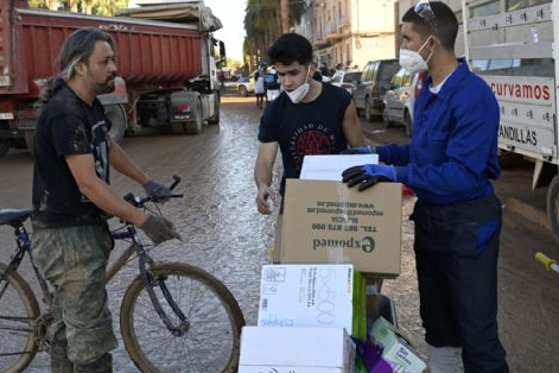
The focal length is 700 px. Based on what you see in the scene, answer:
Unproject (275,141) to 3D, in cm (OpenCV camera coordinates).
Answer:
(-2, -24, 378)

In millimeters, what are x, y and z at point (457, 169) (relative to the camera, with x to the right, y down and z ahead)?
(683, -66, 2688)

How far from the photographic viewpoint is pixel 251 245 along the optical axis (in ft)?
22.9

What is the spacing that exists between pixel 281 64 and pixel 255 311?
7.25 feet

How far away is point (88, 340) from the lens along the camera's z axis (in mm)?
3297

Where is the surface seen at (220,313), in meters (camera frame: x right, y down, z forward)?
(-0.31, 0.67, 3.73)

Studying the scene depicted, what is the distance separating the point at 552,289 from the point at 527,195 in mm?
3514

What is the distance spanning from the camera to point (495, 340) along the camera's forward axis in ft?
9.62

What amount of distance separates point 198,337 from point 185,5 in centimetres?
1719

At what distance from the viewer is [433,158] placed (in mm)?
2870

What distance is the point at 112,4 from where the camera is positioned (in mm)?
57457

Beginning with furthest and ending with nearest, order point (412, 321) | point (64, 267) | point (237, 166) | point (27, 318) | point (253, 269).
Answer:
1. point (237, 166)
2. point (253, 269)
3. point (412, 321)
4. point (27, 318)
5. point (64, 267)

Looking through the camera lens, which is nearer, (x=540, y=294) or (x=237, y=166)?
(x=540, y=294)

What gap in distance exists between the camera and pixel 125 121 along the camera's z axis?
15613mm

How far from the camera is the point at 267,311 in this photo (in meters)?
2.45

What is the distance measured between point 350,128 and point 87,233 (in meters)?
1.42

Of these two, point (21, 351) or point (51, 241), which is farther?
point (21, 351)

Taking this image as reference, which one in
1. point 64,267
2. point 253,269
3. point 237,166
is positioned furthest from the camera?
point 237,166

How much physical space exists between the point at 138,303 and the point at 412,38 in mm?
2041

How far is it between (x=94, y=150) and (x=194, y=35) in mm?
17224

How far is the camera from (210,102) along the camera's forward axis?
21.0m

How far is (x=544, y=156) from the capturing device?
619 centimetres

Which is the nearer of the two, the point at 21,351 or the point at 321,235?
the point at 321,235
